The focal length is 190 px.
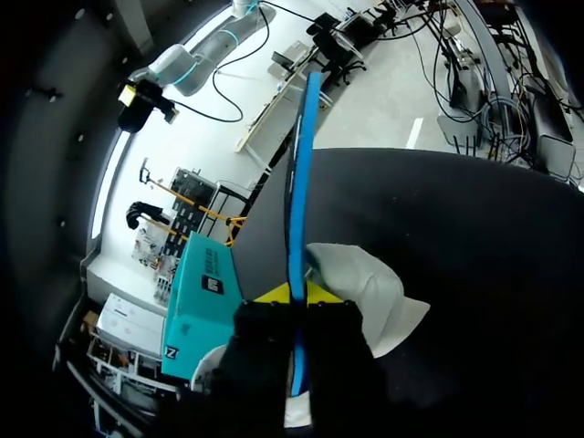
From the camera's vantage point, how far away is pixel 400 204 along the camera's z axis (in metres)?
0.207

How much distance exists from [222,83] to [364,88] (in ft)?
7.038

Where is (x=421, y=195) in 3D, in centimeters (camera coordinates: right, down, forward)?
(14.3, -2.2, 18.7)

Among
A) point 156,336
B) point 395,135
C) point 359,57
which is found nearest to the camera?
point 395,135

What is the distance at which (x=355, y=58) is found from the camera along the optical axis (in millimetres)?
2531

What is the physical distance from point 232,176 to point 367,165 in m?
2.944

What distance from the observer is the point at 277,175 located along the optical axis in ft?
1.971

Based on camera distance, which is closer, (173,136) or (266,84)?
(173,136)

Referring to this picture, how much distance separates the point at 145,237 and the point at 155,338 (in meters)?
1.806

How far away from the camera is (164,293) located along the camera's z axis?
9.302 ft

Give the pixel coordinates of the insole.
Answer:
(300, 182)

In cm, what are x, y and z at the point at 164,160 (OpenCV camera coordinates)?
(-204.1, -85.0, 239.0)

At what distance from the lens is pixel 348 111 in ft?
6.874

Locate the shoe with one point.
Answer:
(370, 286)

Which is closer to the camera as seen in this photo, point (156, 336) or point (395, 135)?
point (395, 135)

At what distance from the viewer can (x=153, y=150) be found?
2.271 meters

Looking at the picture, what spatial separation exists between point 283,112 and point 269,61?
40.94 inches

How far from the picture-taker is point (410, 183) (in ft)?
0.676

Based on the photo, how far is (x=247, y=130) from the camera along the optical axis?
2.672 meters
